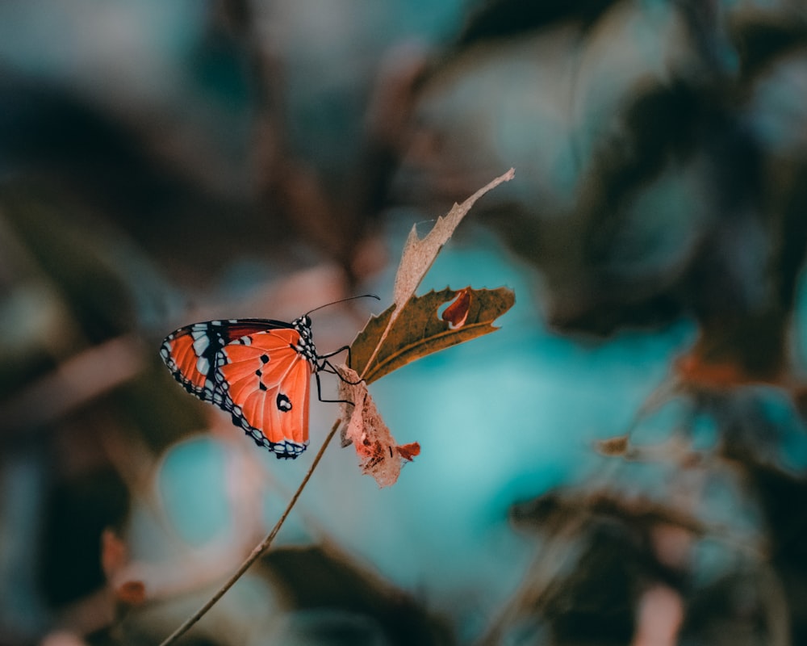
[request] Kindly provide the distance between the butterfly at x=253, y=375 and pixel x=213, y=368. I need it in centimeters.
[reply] 1.3 cm
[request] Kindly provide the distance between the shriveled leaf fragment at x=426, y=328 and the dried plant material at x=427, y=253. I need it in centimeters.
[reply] 1.8 cm
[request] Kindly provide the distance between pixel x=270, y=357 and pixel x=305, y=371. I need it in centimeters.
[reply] 1.9 cm
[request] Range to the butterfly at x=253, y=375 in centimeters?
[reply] 28.8 cm
